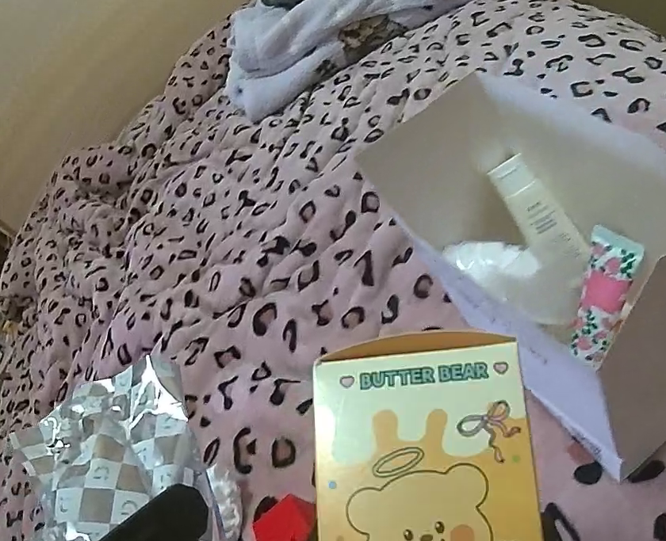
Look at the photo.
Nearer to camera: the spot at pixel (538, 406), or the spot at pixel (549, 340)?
The spot at pixel (549, 340).
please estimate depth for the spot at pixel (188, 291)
Approximately 25.8 inches.
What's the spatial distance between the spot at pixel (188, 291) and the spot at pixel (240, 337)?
Approximately 6.1 inches.
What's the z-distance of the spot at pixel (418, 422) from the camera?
Approximately 3.7 inches.
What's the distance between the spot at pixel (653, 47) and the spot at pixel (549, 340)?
Approximately 22.3 inches.
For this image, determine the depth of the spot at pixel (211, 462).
Approximately 18.3 inches.
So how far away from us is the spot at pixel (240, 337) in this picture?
Approximately 21.4 inches.
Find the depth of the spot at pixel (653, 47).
Approximately 19.3 inches.
